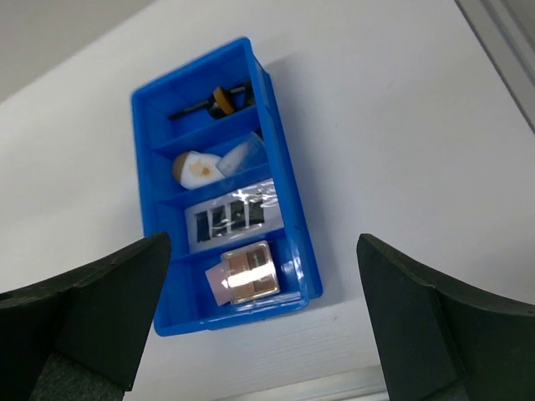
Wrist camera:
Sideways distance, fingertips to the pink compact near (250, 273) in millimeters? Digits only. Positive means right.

-27

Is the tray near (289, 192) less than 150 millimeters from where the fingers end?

no

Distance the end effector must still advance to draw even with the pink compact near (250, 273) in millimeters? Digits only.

117

